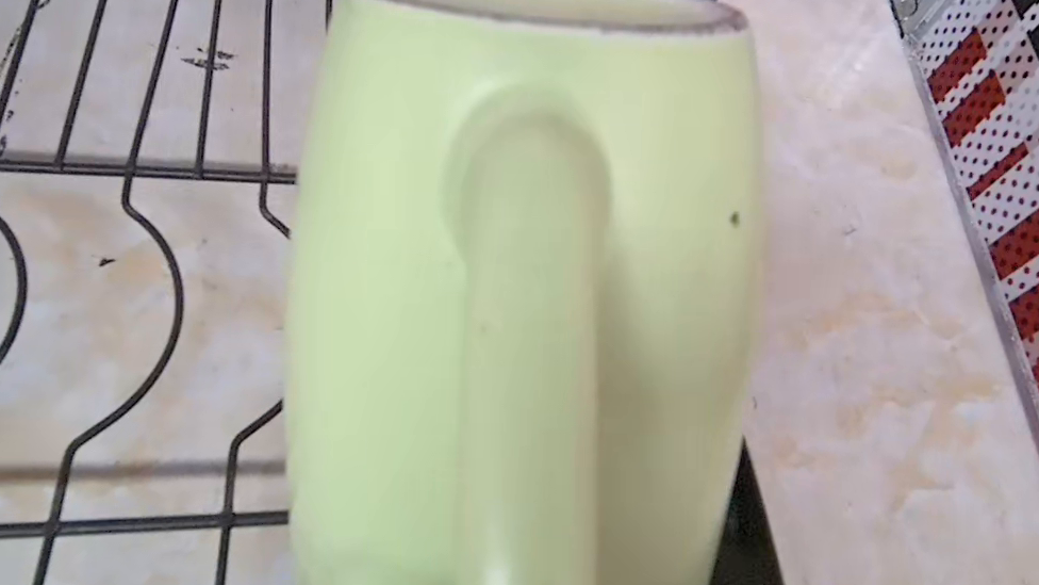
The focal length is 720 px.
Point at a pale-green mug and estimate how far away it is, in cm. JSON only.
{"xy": [528, 229], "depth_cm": 7.6}
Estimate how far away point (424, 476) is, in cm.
9.8
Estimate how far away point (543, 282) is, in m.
0.075
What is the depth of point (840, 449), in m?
0.236
